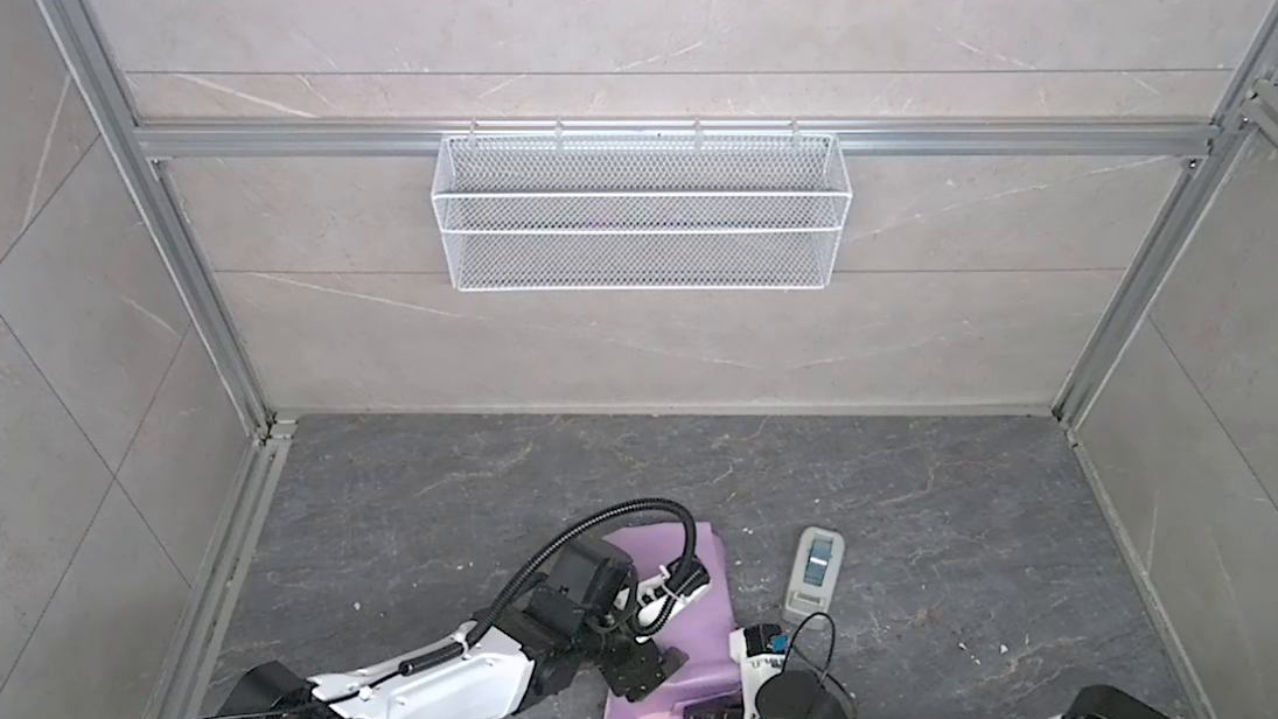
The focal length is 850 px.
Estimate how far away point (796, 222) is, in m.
0.902
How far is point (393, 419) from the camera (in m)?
1.225
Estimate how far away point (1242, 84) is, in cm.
88.9
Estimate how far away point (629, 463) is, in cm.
117.3
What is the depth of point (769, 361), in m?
1.195
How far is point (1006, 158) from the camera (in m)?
0.965
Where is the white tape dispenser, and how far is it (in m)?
(814, 577), 1.009 m
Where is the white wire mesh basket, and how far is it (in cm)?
(774, 220), 90.1 cm
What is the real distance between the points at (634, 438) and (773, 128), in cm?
45.3
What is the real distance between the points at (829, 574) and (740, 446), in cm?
25.8
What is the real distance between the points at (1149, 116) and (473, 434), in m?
0.900
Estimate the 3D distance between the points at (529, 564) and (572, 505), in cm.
46.5
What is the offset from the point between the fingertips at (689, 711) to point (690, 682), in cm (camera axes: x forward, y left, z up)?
-2.6, 0.1, 3.7
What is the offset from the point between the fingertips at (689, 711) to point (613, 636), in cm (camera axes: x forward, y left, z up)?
-13.3, 7.9, 10.3
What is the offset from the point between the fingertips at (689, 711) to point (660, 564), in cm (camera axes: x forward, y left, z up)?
-10.7, 3.5, 16.6
